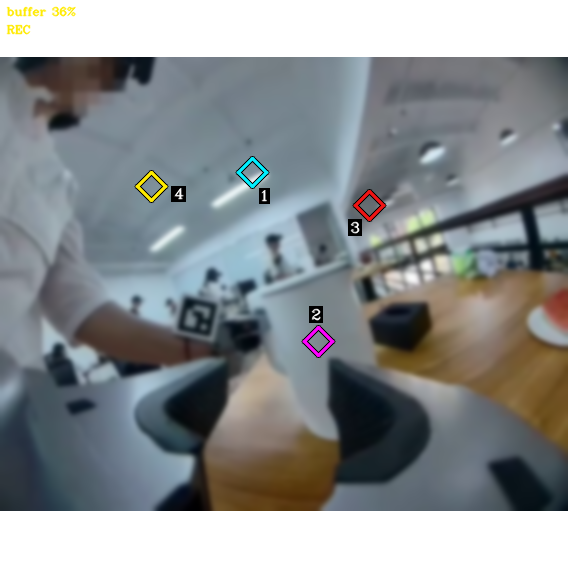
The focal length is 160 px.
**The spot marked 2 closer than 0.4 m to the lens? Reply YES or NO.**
YES

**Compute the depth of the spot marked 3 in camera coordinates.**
5.32 m

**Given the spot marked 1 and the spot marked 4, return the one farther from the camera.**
the spot marked 1

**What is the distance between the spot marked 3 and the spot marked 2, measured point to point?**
6.64 m

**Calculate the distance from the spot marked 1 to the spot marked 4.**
2.30 m

